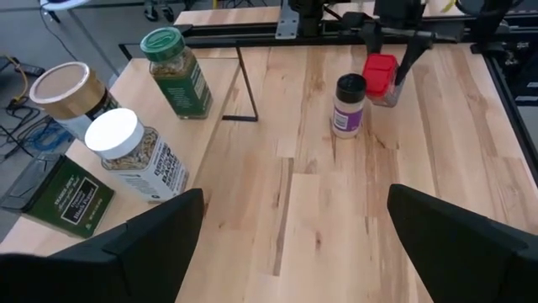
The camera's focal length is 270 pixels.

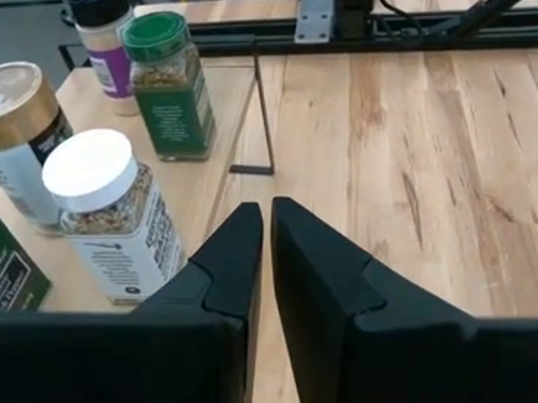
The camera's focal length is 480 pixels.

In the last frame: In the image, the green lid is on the left.
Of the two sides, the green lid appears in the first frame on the left.
